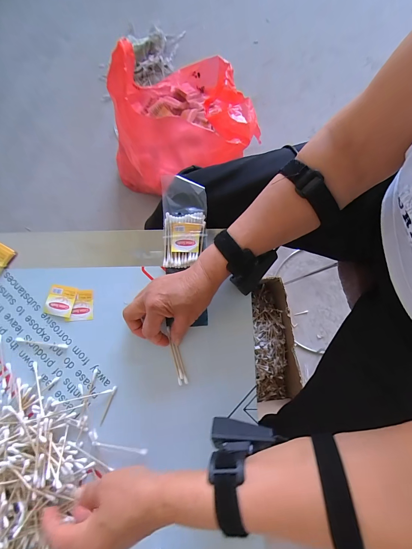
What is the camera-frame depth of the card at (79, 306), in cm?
37.4
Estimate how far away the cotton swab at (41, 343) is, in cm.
36.5
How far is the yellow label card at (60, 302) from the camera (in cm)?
37.5
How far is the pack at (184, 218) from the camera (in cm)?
37.8
